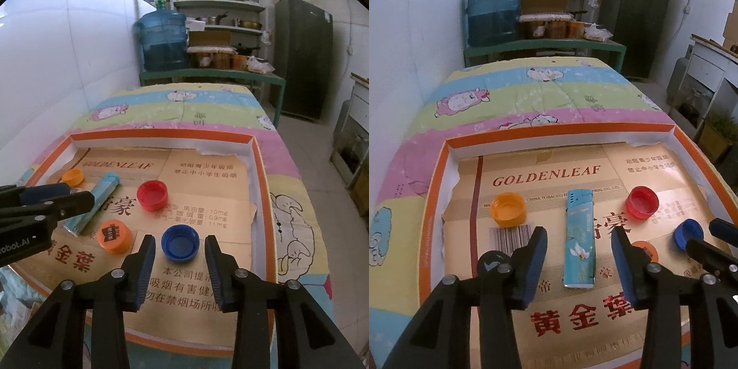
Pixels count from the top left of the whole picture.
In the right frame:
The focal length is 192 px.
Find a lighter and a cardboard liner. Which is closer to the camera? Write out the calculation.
Lighter: pixel (580, 238), depth: about 13.9 cm
Cardboard liner: pixel (673, 195), depth: about 19.6 cm
Comparison: 13.9 < 19.6
Closer to the camera: lighter
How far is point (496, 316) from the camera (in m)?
0.049
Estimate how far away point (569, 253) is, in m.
0.132
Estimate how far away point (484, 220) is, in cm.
14.6
